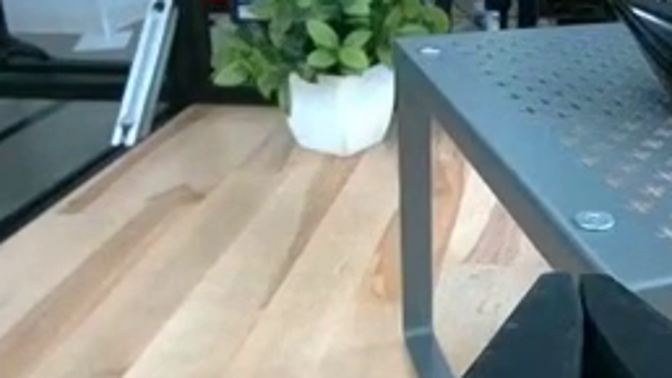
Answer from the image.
Which sits in front relative to the camera, the surface at <392, 175> or the surface at <63, 11>?
Answer:
The surface at <392, 175>
Could you figure out which of the surface at <472, 71> and the surface at <457, 168> is farther away?
Answer:
The surface at <457, 168>
Looking at this photo, what's the depth of the surface at <136, 340>, in meters?
Answer:
0.453 m
